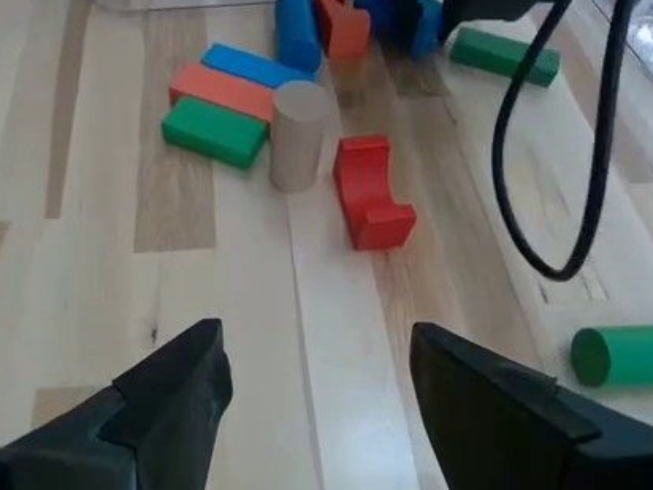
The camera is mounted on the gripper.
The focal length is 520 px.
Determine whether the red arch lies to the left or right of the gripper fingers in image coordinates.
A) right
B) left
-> A)
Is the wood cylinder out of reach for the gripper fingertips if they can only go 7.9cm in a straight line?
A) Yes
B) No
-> A)
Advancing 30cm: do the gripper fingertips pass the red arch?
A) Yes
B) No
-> A)
